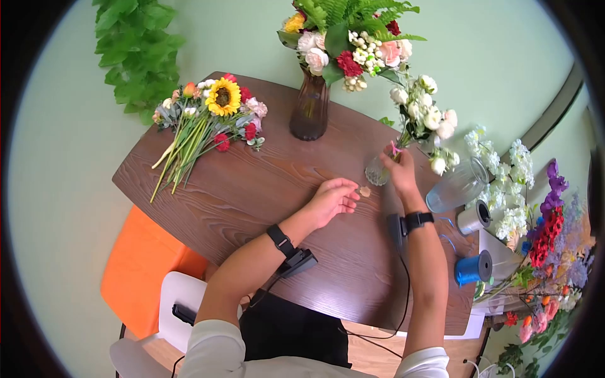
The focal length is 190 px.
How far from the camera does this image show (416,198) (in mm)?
352

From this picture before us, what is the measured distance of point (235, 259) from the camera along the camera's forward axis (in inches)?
11.70

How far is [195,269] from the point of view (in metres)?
0.668

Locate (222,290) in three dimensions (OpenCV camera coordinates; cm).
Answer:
(-13.7, 16.1, 26.4)

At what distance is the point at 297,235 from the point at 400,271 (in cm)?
27.2

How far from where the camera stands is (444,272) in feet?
0.883

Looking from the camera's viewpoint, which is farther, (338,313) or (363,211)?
(363,211)

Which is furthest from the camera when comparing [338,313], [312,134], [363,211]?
[312,134]

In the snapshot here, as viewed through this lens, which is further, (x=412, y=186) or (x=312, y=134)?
(x=312, y=134)

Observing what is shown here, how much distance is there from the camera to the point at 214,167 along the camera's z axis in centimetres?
43.5

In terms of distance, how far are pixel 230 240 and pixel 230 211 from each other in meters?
0.066

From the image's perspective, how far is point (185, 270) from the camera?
2.098 ft

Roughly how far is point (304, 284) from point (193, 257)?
1.839ft

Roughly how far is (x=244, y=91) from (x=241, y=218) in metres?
0.301

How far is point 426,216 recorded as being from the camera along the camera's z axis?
331mm

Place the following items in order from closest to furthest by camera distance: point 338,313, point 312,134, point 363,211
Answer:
point 338,313, point 363,211, point 312,134

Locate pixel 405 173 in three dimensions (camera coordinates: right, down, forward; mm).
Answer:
(206, -38, 368)

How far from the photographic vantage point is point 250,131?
0.427m

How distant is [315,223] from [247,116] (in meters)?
0.313

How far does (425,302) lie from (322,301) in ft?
0.649

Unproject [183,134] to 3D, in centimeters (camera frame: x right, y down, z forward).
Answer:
(-31.7, -14.7, 41.3)

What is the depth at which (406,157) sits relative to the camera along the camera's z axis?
377 millimetres
